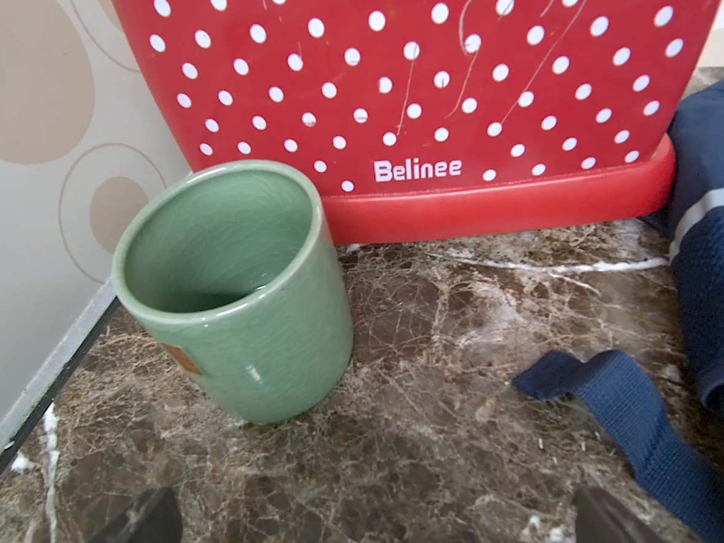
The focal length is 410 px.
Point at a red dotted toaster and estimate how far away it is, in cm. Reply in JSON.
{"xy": [457, 61], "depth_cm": 16.7}
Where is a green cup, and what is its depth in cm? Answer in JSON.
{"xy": [228, 283], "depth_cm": 21.5}
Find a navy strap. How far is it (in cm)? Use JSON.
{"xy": [607, 382], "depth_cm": 16.1}
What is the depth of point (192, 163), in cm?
21.6
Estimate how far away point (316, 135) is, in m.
0.194
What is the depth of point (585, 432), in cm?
17.0
